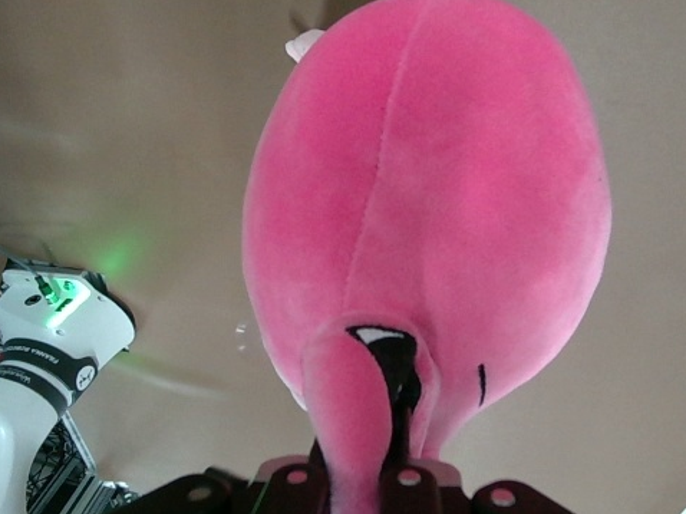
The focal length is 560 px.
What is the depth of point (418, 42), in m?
0.160
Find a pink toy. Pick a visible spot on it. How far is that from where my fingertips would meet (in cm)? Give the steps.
Where the fingertips would meet: at (366, 460), depth ≈ 16.4 cm
Pink toy: at (428, 204), depth ≈ 15.1 cm
Ahead = object depth − fingertip depth = 15.1 − 16.4 = -1.3 cm
Right of the fingertips ≈ 1.8 cm
Down from the fingertips ≈ -7.5 cm
Straight-line distance = √(ahead² + right² + down²) = √((-1.3)² + 1.8² + (-7.5)²) = 7.8 cm
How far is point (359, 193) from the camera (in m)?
0.150
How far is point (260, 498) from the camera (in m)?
0.114
